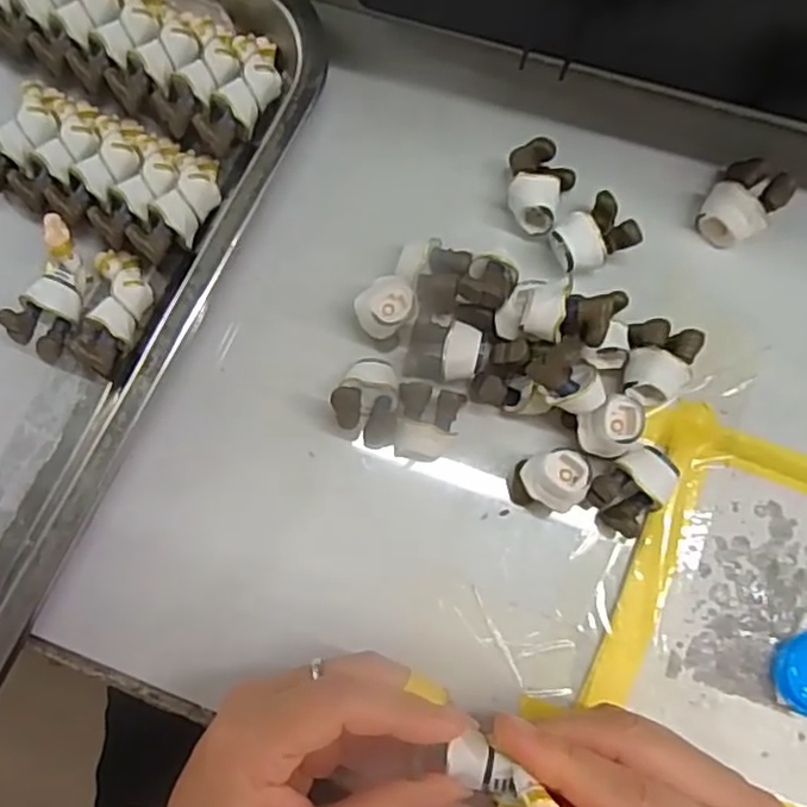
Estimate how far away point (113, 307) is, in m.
0.273
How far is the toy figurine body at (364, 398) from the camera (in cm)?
28.0
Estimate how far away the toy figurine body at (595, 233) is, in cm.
27.6
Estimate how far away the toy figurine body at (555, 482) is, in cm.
26.9
